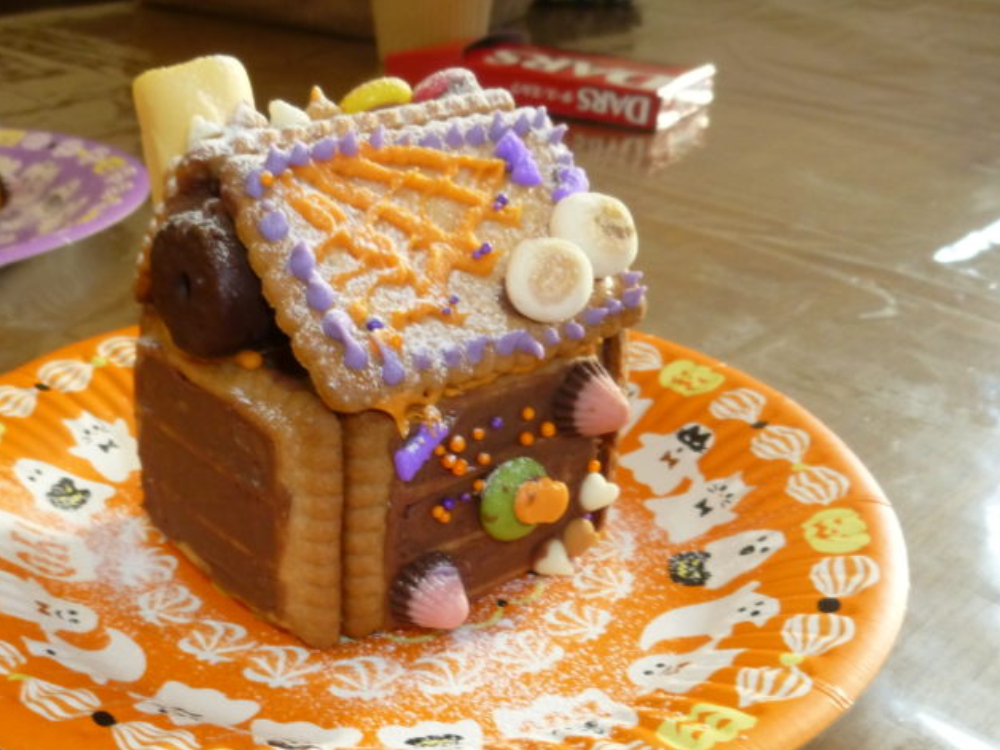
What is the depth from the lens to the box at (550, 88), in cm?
55.3
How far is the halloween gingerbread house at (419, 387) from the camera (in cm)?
20.5
